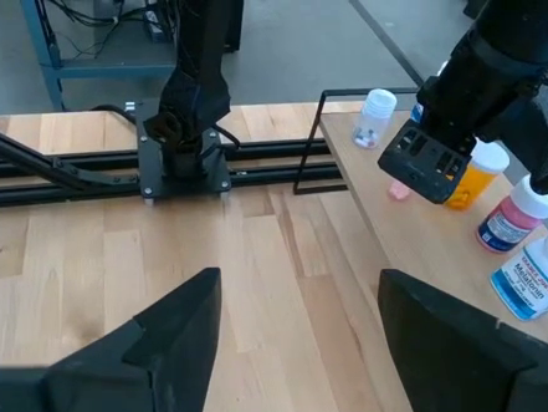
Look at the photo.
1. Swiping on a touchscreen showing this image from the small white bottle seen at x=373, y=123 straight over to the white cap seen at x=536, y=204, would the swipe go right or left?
Right.
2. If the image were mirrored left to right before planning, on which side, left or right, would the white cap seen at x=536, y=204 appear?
Left.
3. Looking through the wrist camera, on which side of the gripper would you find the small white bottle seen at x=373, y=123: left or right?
Right.
